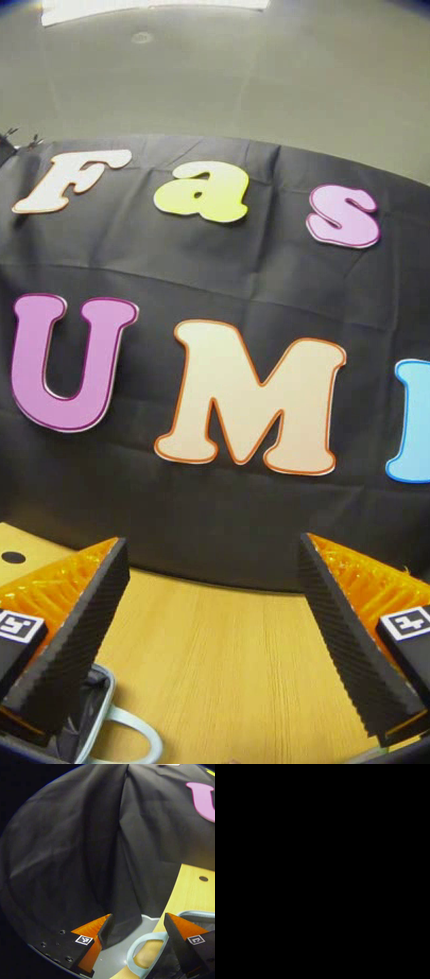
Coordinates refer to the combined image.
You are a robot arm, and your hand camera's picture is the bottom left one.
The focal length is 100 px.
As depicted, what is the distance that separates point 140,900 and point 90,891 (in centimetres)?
55.8

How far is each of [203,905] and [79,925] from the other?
0.631 m

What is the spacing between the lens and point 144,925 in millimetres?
837

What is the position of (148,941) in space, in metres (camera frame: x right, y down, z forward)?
(0.080, 0.192, 0.168)

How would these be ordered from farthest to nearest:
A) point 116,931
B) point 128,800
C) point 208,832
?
point 116,931, point 128,800, point 208,832

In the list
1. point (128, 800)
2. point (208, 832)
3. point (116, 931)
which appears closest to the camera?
point (208, 832)

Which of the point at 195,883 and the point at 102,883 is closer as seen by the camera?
the point at 195,883

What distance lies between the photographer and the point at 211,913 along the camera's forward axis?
0.121 m

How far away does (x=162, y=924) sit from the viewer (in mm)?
209

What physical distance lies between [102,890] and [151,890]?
0.392m

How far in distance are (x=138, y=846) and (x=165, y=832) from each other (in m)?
0.190

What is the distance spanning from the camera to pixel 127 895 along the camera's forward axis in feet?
2.373

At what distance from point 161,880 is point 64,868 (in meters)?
0.602

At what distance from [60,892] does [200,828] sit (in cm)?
73.2

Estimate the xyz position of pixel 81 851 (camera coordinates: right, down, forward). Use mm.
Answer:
(-125, -103, 447)

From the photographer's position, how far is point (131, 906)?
766 mm

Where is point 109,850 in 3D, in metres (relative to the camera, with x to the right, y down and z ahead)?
(0.005, -0.133, 0.553)

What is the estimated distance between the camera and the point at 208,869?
339 mm

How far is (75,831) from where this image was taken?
389 mm

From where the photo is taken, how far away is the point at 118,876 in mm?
645

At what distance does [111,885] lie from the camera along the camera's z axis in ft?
2.094

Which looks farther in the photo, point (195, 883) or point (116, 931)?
point (116, 931)

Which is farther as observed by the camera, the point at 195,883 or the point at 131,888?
the point at 131,888
